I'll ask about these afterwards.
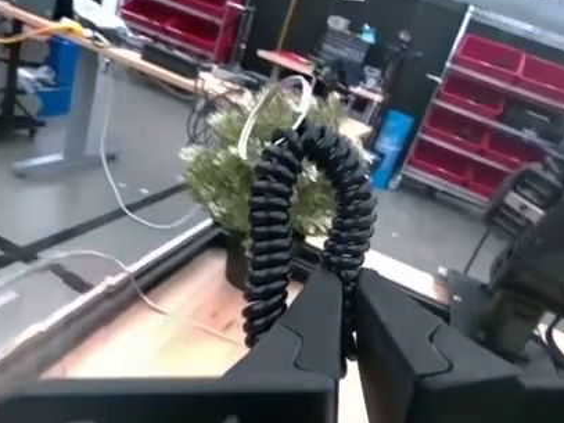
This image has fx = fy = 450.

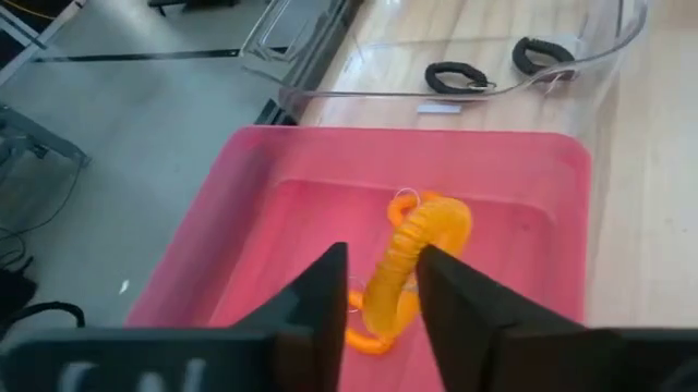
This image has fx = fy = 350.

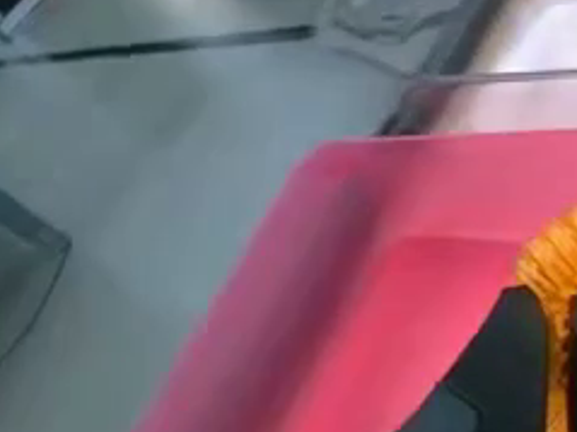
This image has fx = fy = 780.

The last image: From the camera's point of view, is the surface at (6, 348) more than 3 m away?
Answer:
Nope
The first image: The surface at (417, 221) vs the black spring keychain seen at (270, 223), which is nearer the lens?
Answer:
The black spring keychain seen at (270, 223)
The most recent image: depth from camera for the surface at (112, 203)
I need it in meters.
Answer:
2.73 m
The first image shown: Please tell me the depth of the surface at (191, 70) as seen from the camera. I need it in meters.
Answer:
1.89 m
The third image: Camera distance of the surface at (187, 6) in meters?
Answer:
3.47 m
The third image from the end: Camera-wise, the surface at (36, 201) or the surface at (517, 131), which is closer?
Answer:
The surface at (36, 201)
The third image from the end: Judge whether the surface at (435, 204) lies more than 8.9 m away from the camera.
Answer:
Nope
